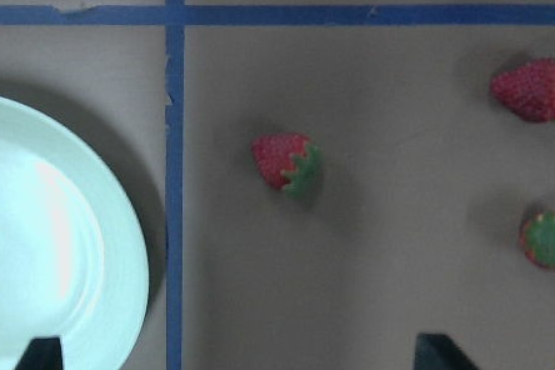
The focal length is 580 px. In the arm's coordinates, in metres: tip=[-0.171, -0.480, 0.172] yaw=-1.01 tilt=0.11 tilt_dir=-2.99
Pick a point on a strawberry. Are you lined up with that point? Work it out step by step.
Strawberry: pixel (541, 89)
Where the gripper would land: (235, 185)
Error right in the picture ≈ 0.143 m
Error up in the picture ≈ 0.054 m
Picture right, in the arm's axes = (cos(yaw), sin(yaw)) = (cos(-1.01), sin(-1.01)) = (0.532, -0.847)
Picture up, in the arm's axes = (-sin(yaw), cos(yaw)) = (0.847, 0.532)
Move = error right × picture right + error up × picture up = 0.143 × (0.532, -0.847) + 0.054 × (0.847, 0.532) = (0.122, -0.092) m
New position = tip + move = (-0.171, -0.480) + (0.122, -0.092) = (-0.049, -0.572) m
Length of the move = √(0.122² + (-0.092)²) = 0.153 m
Lined up (within 0.02 m)? 0.153 ≥ 0.02, so no
